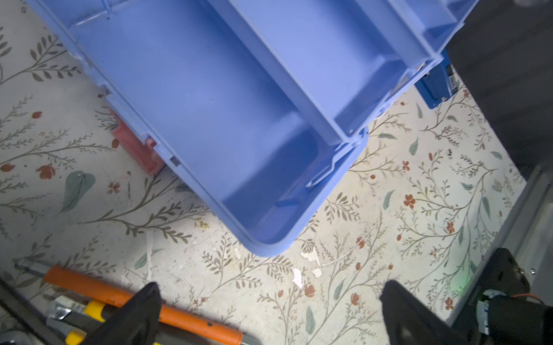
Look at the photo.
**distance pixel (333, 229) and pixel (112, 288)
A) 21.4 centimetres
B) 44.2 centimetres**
A

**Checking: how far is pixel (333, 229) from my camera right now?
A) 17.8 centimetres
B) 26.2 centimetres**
B

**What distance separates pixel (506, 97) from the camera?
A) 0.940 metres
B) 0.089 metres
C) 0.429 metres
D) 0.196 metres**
C

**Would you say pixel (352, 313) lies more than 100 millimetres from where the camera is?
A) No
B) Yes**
B

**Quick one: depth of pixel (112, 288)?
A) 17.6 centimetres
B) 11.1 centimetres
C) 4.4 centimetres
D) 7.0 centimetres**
A

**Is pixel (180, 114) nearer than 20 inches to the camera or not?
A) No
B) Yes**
B

